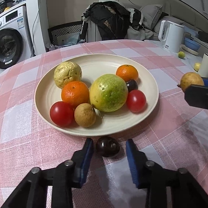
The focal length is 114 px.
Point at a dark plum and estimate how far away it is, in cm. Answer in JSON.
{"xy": [108, 146], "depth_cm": 13.1}
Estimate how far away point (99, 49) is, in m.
0.388
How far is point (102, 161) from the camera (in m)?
0.143
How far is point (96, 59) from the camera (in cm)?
28.0
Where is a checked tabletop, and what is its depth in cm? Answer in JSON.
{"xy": [20, 126], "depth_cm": 16.7}
